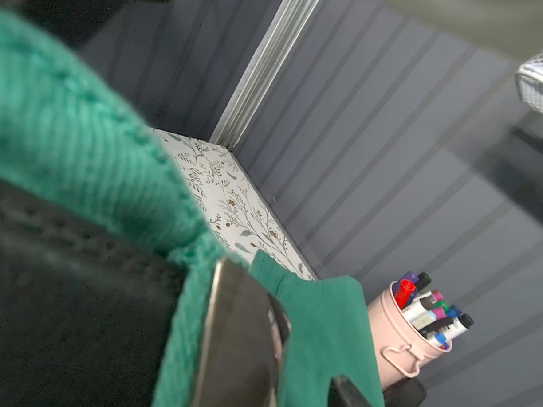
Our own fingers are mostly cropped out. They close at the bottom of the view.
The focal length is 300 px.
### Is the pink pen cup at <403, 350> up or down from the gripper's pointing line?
down

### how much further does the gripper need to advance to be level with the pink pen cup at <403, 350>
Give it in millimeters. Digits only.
191

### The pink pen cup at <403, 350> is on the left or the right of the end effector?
right

